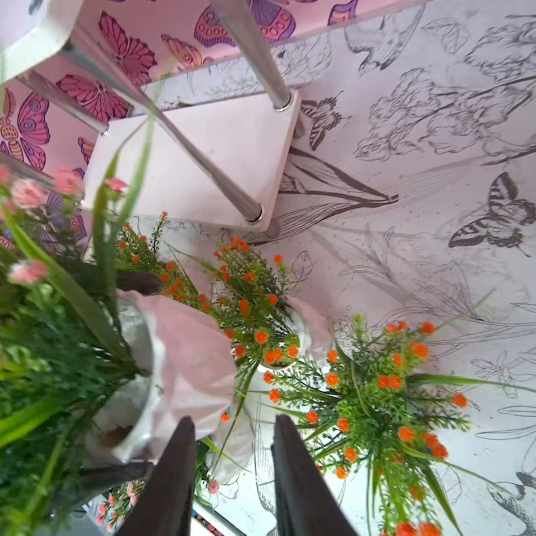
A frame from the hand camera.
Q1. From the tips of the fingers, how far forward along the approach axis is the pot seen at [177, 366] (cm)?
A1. The pot seen at [177, 366]: 5.3 cm.

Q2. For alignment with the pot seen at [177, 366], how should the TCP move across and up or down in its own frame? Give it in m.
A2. It's 0.029 m left and 0.025 m down in the gripper's frame.

